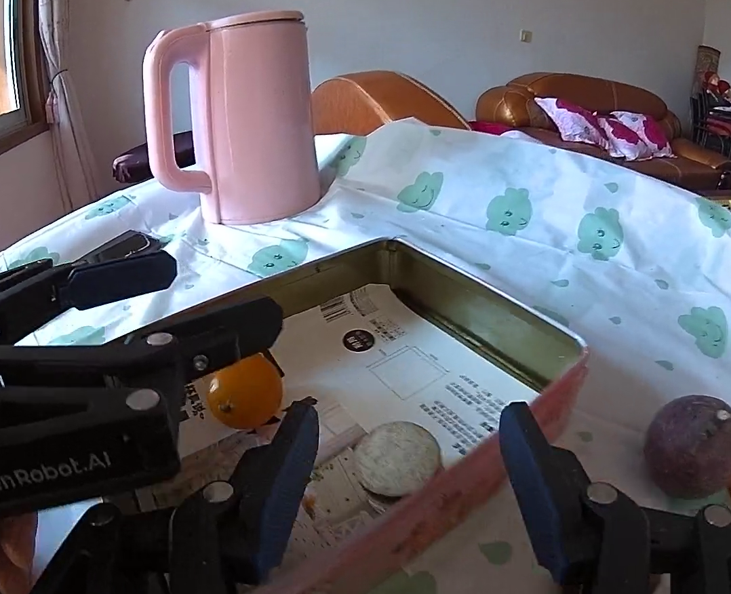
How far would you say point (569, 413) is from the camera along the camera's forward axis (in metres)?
0.174

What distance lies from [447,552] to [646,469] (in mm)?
105

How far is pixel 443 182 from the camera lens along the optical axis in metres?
0.416

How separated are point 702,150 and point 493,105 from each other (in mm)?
1898

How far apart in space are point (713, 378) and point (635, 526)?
21.8 cm

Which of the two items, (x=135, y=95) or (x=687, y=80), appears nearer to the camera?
(x=135, y=95)

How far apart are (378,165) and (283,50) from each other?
6.80 inches

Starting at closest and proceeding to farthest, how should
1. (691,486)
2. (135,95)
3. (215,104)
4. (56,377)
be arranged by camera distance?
(56,377) < (691,486) < (215,104) < (135,95)

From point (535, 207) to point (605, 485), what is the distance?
35.1cm

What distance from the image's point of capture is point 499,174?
40.0 centimetres

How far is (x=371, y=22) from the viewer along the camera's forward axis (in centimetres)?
205.5

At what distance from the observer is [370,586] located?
12.3 centimetres

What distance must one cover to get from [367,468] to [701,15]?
511.4 cm

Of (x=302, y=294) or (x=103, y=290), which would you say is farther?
(x=302, y=294)

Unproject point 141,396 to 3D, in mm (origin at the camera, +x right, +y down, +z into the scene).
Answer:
(-46, 20, 74)

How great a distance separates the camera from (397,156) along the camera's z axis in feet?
1.484

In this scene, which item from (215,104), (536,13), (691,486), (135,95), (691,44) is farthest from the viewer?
(691,44)

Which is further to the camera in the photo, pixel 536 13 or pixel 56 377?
pixel 536 13

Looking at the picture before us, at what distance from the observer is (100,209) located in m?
0.412

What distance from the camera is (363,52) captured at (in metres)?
2.146

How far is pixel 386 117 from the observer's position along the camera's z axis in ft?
4.008

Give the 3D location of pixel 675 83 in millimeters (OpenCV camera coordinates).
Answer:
(2941, -2123, 2807)

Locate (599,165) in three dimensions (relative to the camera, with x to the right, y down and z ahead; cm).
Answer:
(23.5, -13.7, 36.1)
